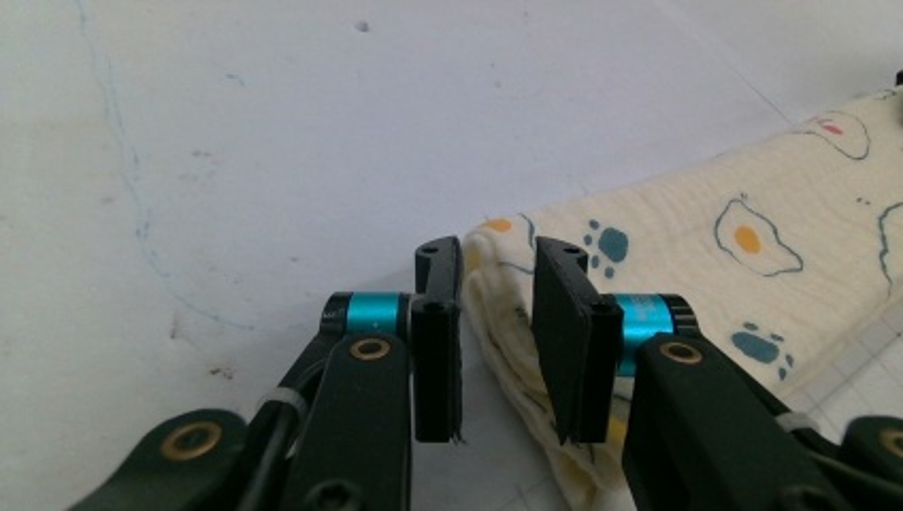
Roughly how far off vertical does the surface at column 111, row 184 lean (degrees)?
90

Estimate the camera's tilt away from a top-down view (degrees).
37

